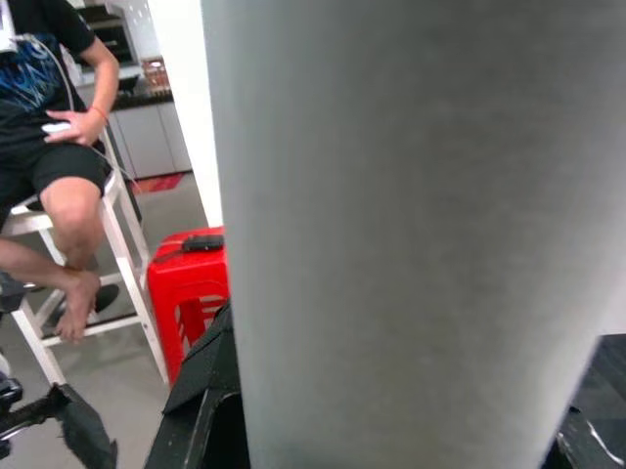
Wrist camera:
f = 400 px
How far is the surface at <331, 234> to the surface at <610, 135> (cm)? 3.5
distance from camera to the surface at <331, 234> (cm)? 5.3
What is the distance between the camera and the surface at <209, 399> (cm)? 6.5
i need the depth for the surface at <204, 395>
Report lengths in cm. 6.5
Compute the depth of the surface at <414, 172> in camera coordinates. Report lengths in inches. 1.9
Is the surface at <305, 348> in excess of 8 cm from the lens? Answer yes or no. no
